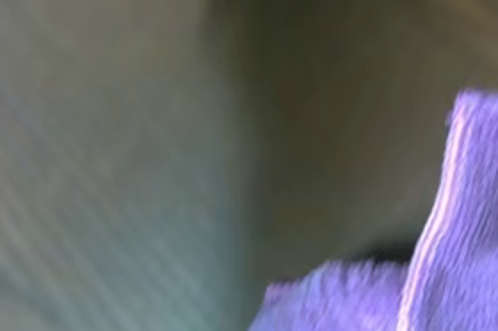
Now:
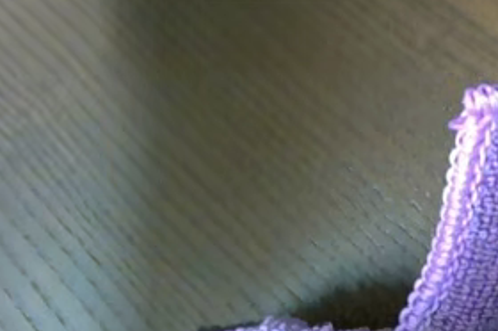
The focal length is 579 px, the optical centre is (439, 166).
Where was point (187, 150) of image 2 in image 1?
[268, 150]
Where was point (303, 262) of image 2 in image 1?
[354, 231]
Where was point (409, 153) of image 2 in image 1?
[433, 150]
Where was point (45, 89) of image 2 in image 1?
[162, 107]
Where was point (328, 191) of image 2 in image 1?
[372, 178]
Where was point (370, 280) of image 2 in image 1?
[404, 243]
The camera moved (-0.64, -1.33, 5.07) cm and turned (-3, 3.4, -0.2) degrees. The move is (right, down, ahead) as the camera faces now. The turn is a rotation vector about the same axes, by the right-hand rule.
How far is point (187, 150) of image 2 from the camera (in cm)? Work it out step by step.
Match in image 1: (268, 150)
Lens distortion: small
Without the rotation = (268, 150) rotated by (3, -3.4, 0.2) degrees = (229, 118)
Disparity in x = 229 - 187 = 42 px
Pixels from centre = 229 - 439 = -210 px
Depth = (focal length * move right - pixels from centre * move ahead) / disparity = (579 * (-0.64) - (-210) * 5.07) / 42 = (-370.56 - (-1064.7)) / 42 = 694.14 / 42 = 16.5 cm
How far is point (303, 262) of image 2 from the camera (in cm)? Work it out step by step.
Match in image 1: (354, 231)
Lens distortion: small
Without the rotation = (354, 231) rotated by (3, -3.4, 0.2) degrees = (319, 201)
Disparity in y = 201 - 262 = -61 px
Pixels from centre = 201 - 166 = 35 px
Depth = (focal length * move down - pixels from centre * move ahead) / disparity = (579 * (-1.33) - 35 * 5.07) / (-61) = (-770.07 - 177.45) / (-61) = -947.52 / (-61) = 15.5 cm
